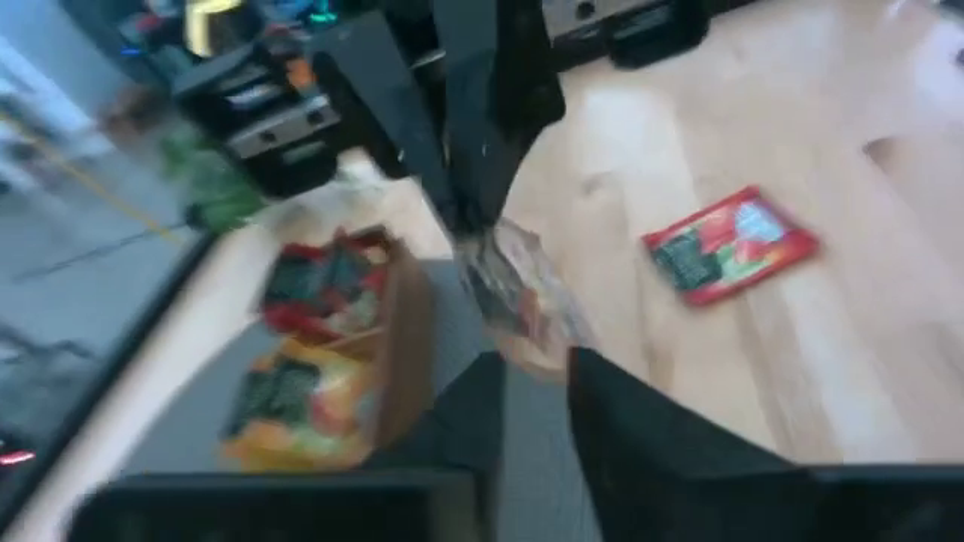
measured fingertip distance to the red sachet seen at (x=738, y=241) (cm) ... 21.5
